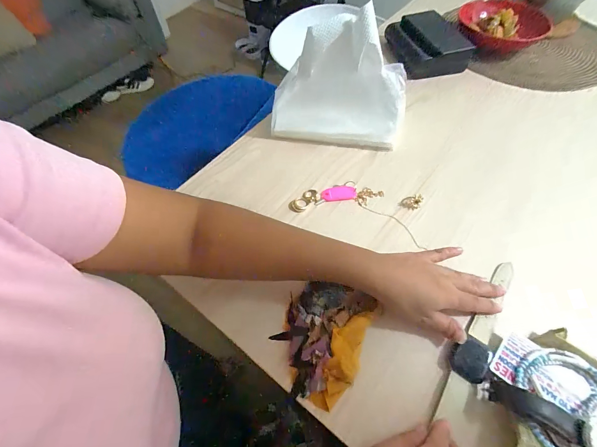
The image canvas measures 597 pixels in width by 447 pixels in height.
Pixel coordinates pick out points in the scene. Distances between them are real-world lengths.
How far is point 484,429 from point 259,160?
42.8 centimetres

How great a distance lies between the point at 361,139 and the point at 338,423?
0.385 meters

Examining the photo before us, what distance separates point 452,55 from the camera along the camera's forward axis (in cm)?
57.0

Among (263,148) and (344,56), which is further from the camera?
(263,148)

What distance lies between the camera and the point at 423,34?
56.0 centimetres

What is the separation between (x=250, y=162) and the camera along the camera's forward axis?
46.6 cm

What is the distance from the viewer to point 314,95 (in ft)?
1.474

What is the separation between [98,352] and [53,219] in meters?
0.089

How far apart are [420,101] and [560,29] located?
394 mm

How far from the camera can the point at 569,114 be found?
0.529 meters

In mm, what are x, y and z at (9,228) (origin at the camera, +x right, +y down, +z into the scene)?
(-155, 3, 157)

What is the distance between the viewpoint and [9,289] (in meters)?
0.149

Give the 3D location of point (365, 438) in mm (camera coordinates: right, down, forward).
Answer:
(65, 206, 281)

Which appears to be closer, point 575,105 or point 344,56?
point 344,56

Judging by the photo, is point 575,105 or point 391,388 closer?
point 391,388

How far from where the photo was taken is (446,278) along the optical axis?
0.320 m

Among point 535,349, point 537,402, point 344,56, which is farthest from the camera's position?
point 344,56

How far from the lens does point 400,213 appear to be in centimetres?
41.7

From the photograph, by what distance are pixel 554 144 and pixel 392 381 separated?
0.509 metres

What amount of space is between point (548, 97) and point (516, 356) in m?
0.511

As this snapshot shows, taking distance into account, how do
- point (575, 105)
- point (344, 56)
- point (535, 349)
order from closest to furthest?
point (535, 349) < point (344, 56) < point (575, 105)

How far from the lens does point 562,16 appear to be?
0.625 meters

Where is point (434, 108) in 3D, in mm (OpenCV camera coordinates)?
(244, -206, 523)
